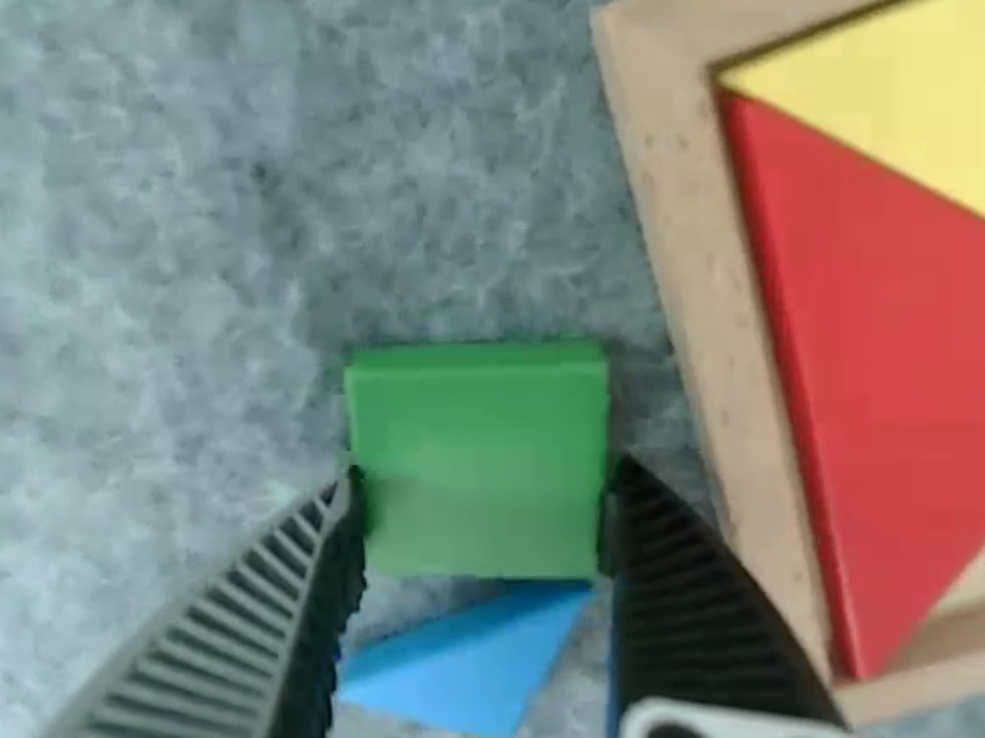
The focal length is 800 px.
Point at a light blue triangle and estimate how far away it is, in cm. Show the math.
Position in the image: (466, 664)
Endpoints: (453, 611), (504, 737)
Size in pixels = sqrt((504 - 453)^2 + (737 - 611)^2) = 136 px
True size ≈ 2.2 cm
Distance = focal length * true size / size in pixels = 800 * 2.2 / 136 = 12.9 cm
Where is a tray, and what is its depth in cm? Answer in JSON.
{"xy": [677, 289], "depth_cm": 9.8}
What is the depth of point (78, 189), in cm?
9.7
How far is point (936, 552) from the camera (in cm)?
11.3
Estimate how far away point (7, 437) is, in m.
0.111
